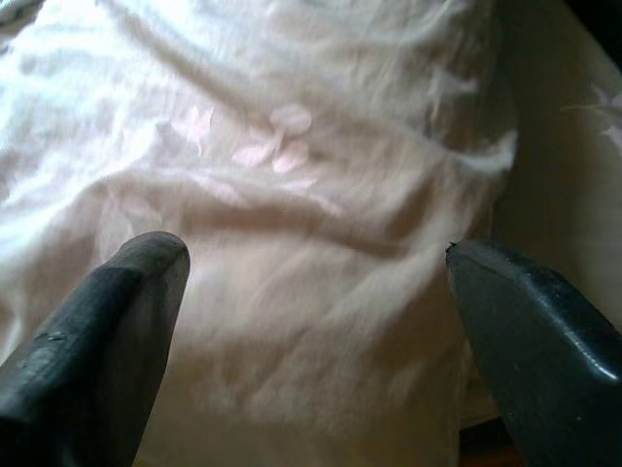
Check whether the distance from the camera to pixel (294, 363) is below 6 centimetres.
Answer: no
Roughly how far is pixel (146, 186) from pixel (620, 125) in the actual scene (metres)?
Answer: 0.324 metres
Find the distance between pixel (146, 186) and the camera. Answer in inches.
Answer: Around 6.5 inches.
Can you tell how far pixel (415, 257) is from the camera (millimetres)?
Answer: The depth is 149 millimetres.
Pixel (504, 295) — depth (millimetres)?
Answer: It's 77 millimetres away.
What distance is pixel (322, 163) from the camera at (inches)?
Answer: Looks like 6.5 inches.
